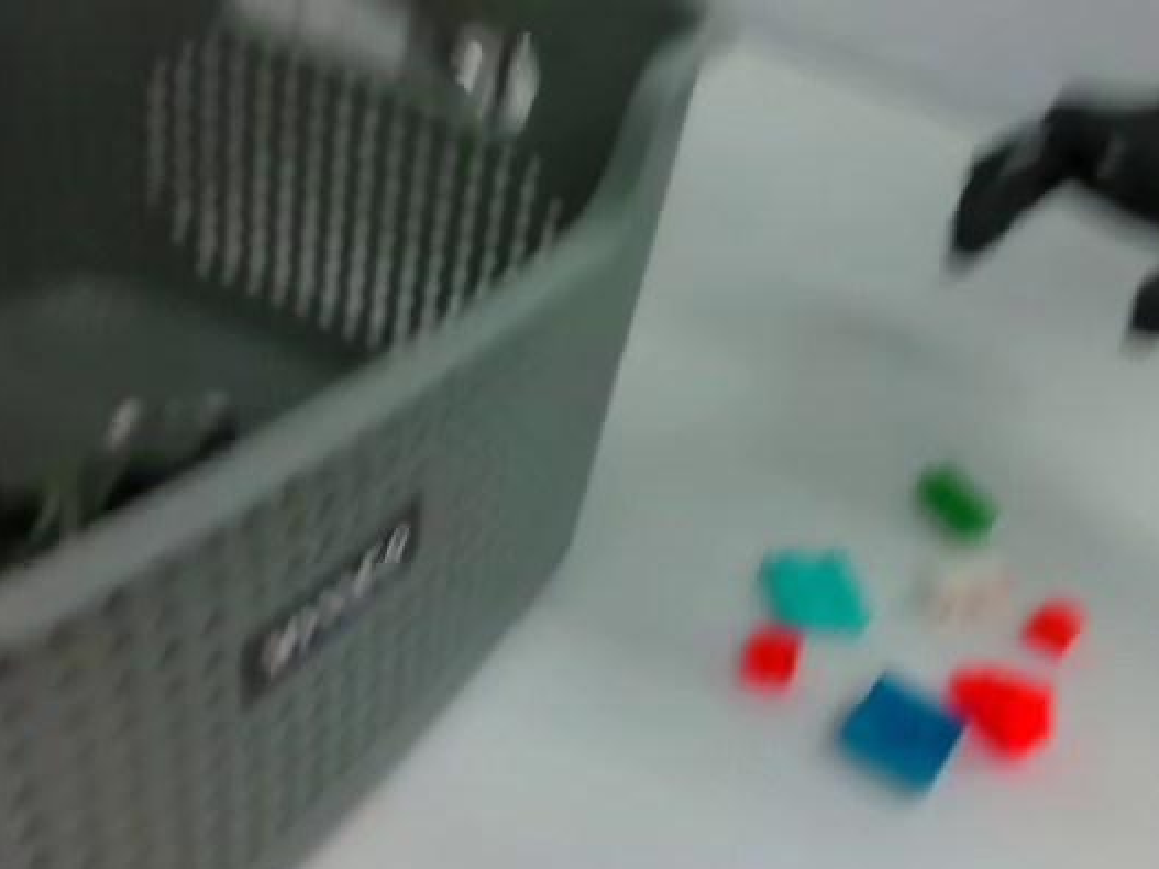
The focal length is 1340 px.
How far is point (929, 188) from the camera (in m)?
0.778
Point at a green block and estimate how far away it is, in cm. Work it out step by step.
Pixel: (953, 500)
Endpoints: (924, 471), (986, 534)
Size in the image = sqrt((986 - 924)^2 + (534 - 471)^2) = 88 px
Real size ≈ 3.5 cm
Depth = focal length * real size / size in the image = 1340 * 3.5 / 88 = 53.3 cm
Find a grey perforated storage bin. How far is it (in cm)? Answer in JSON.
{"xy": [185, 687], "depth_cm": 24.2}
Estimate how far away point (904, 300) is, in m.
0.662
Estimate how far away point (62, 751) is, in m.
0.220
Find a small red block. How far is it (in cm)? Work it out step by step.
Pixel: (773, 650)
Endpoints: (763, 689), (777, 627)
Size in the image = sqrt((777 - 763)^2 + (689 - 627)^2) = 64 px
Real size ≈ 2.1 cm
Depth = focal length * real size / size in the image = 1340 * 2.1 / 64 = 44.0 cm
